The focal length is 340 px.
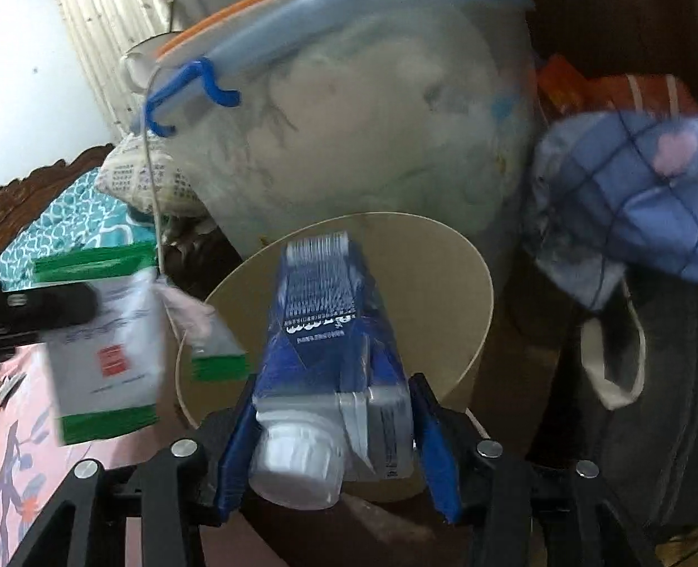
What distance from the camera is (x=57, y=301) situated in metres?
0.10

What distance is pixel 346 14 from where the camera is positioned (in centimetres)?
16.6

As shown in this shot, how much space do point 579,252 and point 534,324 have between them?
13.0 cm

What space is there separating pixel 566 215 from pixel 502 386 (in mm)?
243

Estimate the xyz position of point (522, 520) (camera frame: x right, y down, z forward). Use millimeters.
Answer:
(35, 45, 49)

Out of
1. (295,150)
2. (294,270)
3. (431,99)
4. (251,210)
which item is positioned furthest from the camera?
(251,210)

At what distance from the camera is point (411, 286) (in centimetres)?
27.9

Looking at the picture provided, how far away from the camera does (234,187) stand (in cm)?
37.6

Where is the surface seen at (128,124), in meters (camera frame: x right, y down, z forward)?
(-1.428, -1.073, 1.739)

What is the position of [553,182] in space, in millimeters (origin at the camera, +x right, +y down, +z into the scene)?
(266, -133, 375)

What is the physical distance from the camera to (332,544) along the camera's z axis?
0.26m

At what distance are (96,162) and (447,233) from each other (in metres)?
2.50

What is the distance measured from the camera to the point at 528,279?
1.423 ft

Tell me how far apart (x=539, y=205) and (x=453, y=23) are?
1.014ft

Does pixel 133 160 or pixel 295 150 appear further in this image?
pixel 133 160

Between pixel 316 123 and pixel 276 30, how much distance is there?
8.3 centimetres

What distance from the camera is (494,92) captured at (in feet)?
0.86

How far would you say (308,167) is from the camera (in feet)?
0.93

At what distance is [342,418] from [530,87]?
1.827 ft

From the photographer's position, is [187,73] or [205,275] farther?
[205,275]

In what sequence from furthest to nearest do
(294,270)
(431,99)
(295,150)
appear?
(295,150) > (431,99) > (294,270)

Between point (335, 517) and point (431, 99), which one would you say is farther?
point (335, 517)

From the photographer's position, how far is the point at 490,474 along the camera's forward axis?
0.214 feet
